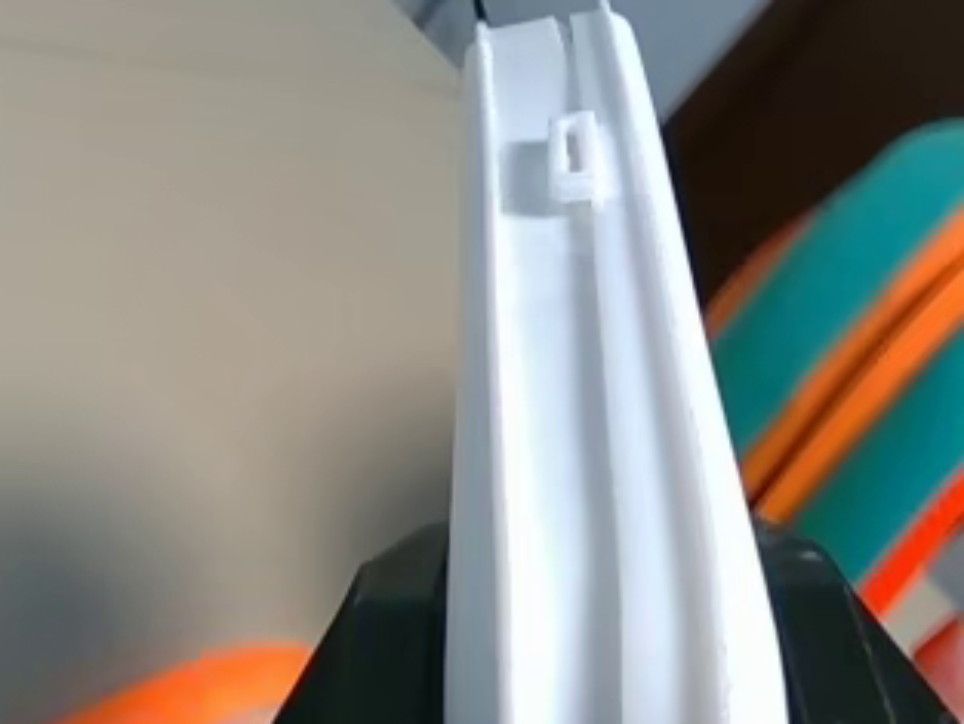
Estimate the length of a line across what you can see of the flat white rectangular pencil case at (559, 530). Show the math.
Physical size ~ 2.3 cm
Edge pixels: (451, 537), (750, 520)
Size in the image = sqrt((750 - 451)**2 + (537 - 520)**2) = 299 px
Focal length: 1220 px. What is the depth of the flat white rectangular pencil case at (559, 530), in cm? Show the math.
Depth = focal length * physical size / size in the image = 1220 * 2.3 / 299 = 9.4 cm
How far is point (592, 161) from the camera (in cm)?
12.1
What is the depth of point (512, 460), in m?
0.096
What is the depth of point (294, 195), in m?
0.533
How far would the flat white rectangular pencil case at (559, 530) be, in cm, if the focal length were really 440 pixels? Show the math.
Depth = focal length * physical size / size in the image = 440 * 2.3 / 299 = 3.4 cm
